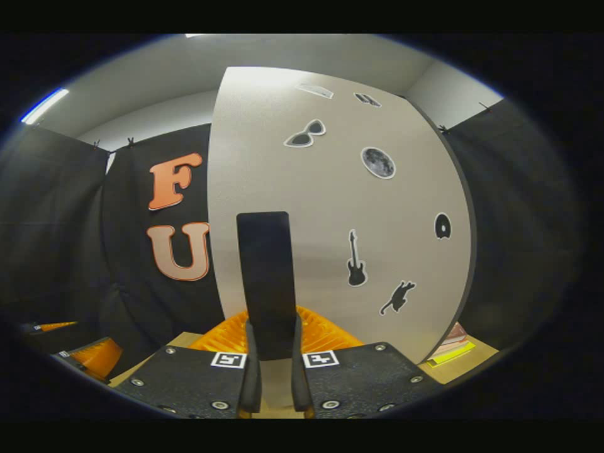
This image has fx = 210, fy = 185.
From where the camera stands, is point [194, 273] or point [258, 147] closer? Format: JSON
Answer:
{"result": "point [258, 147]"}
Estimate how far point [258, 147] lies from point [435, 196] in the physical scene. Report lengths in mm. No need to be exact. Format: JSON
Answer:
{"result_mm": 194}
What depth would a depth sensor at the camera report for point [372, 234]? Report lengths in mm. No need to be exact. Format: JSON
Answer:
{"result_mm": 170}
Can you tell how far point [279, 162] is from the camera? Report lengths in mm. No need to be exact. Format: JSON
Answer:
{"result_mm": 157}
